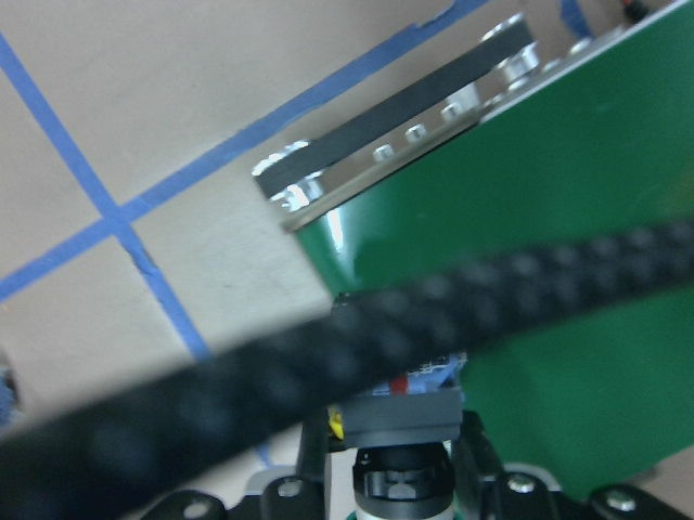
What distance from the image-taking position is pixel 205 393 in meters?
0.13

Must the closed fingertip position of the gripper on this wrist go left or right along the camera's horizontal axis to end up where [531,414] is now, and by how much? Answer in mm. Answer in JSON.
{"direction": "right", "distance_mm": 58}

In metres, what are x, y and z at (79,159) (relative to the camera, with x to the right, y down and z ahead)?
(-0.138, -0.052, 0.256)

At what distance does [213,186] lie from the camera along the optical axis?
0.26 meters

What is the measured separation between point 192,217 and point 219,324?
5.9 centimetres

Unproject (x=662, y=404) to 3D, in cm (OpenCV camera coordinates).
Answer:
(12.0, 5.5, 19.3)

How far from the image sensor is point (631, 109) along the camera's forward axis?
174 mm

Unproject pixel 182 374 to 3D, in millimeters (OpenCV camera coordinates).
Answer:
(-47, 32, 141)

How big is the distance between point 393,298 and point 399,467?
2.00 inches

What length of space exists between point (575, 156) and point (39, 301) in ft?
0.89

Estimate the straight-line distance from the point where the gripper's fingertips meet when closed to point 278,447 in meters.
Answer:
0.14

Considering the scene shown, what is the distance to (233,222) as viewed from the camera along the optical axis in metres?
0.26

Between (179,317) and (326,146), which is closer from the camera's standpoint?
(326,146)

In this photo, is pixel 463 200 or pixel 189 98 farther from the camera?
pixel 189 98

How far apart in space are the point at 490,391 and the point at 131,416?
0.421ft

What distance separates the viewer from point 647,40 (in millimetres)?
169

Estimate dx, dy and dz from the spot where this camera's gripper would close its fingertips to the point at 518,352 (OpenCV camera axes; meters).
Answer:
(0.052, -0.023, 0.031)

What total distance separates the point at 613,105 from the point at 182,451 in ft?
0.57

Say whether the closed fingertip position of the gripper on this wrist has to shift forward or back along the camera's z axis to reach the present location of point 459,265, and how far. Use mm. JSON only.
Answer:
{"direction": "forward", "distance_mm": 23}

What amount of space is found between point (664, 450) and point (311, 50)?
23.1cm

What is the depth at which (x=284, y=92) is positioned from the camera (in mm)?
246

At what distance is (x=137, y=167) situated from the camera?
256 mm

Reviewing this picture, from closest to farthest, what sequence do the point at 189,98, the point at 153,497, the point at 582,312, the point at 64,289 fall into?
the point at 153,497 < the point at 582,312 < the point at 189,98 < the point at 64,289

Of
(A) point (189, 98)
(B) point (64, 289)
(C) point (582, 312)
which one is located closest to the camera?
(C) point (582, 312)

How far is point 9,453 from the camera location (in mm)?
122

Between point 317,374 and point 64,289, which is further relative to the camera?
point 64,289

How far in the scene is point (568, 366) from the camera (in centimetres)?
19.1
